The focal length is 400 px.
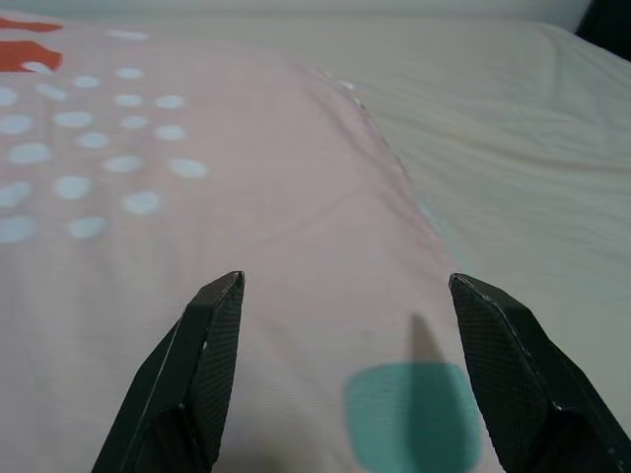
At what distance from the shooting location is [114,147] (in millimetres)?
175

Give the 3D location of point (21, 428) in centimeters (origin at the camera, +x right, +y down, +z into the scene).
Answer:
(-7.9, 5.3, 11.0)

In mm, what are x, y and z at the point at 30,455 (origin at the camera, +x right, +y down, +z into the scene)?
(-75, 59, 108)

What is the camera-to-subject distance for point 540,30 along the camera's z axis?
88.1 centimetres

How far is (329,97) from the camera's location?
22.0 cm

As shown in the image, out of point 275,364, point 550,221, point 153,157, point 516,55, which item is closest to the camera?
point 275,364

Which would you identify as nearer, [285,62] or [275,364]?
[275,364]

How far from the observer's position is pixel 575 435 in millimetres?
65

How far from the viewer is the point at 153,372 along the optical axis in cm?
7.2

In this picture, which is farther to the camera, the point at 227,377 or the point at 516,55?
the point at 516,55

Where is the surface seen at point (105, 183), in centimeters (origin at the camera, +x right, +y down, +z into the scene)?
(-8.3, -1.9, 16.0)

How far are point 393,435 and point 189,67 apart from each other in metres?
0.200

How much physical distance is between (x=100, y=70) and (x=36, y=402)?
167 millimetres

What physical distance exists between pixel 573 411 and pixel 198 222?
5.04 inches

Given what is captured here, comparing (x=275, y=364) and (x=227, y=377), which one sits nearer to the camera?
(x=227, y=377)

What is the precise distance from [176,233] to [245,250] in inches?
1.03

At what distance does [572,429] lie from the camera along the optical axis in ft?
0.214

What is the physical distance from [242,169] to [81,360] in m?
0.093

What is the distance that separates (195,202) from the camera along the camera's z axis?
0.522ft

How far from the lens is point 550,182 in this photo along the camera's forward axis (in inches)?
19.86

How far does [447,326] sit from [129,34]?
23.4 centimetres

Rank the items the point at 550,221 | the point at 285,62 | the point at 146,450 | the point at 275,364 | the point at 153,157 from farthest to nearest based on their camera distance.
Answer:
the point at 550,221 > the point at 285,62 > the point at 153,157 > the point at 275,364 > the point at 146,450

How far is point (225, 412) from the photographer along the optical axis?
8.8cm
